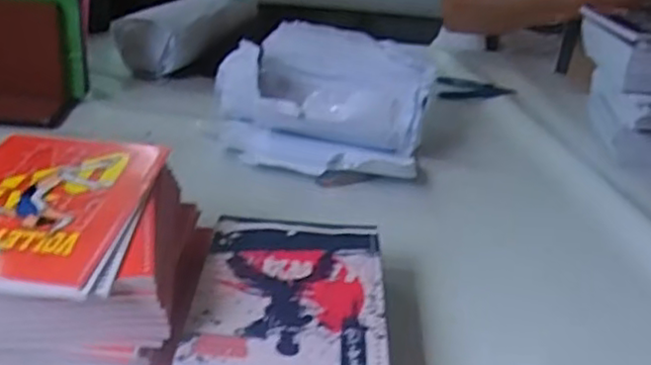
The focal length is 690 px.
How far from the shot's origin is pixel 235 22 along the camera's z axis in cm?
110.7

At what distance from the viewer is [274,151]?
83.1 cm

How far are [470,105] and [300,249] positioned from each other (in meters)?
0.528

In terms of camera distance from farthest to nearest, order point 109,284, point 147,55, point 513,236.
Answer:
point 147,55 > point 513,236 > point 109,284

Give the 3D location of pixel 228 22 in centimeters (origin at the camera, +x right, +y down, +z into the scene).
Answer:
(-15.4, -25.4, 109.2)

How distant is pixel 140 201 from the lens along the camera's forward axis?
530 millimetres

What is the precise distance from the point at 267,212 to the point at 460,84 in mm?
496

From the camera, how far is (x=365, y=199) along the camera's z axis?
0.777 metres

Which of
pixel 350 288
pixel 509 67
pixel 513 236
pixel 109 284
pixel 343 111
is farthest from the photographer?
pixel 509 67

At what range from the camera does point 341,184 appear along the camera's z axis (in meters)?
0.806

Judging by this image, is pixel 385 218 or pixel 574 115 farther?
pixel 574 115

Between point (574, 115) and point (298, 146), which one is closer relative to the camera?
point (298, 146)

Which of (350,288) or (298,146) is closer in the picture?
(350,288)

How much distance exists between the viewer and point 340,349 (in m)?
0.496

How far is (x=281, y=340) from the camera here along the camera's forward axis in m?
0.498

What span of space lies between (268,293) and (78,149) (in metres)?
0.215

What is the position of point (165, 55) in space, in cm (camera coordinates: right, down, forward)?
(-23.3, -18.5, 100.6)

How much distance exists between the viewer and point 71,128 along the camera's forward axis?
89.2cm

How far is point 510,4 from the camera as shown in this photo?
44.94 inches

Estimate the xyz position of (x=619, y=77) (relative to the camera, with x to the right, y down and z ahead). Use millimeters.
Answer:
(361, -129, 845)

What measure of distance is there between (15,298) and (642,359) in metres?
0.475

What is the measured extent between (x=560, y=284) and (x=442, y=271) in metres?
0.110

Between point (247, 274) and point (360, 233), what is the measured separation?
12.2cm
